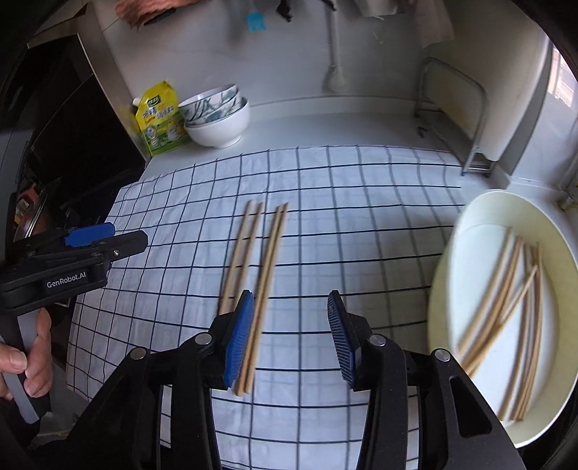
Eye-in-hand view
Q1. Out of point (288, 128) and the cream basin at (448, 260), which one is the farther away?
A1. point (288, 128)

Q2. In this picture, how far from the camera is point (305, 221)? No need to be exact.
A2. about 0.28 metres

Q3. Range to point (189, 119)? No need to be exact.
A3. about 0.32 metres

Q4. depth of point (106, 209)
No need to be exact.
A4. about 0.39 metres

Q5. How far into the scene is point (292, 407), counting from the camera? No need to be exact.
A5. about 0.17 metres

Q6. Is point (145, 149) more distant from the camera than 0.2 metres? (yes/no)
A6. yes

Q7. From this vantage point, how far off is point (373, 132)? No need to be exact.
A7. about 0.38 metres

